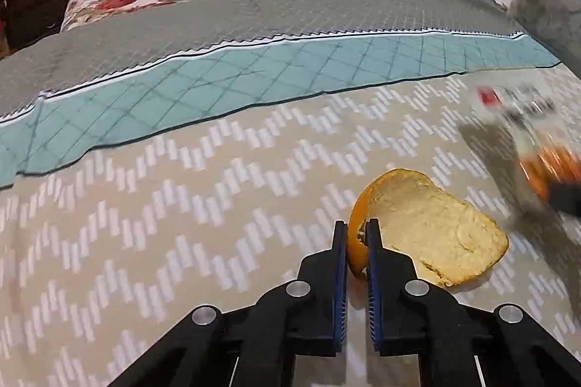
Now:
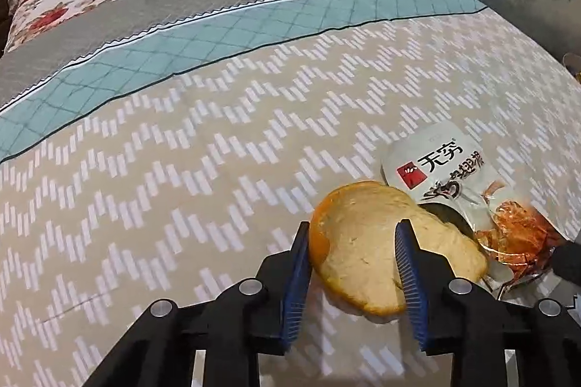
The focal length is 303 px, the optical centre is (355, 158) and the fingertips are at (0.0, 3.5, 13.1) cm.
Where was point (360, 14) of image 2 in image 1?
[451, 60]
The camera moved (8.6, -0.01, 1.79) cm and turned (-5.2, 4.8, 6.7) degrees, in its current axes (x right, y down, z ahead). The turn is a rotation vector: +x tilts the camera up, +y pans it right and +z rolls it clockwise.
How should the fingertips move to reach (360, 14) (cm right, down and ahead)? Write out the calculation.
Same point in image 1: (451, 60)
Lens distortion: too large to triangulate
Depth ≈ 29.5 cm
Right of the camera ≈ 0.4 cm
Down from the camera ≈ -15.3 cm
From the fingertips = (right, down, depth) - fingertips = (0.4, -15.3, 29.5) - (0.0, 3.5, 13.1) = (0.4, -18.8, 16.4) cm
Would the fingertips close on that exact spot? no
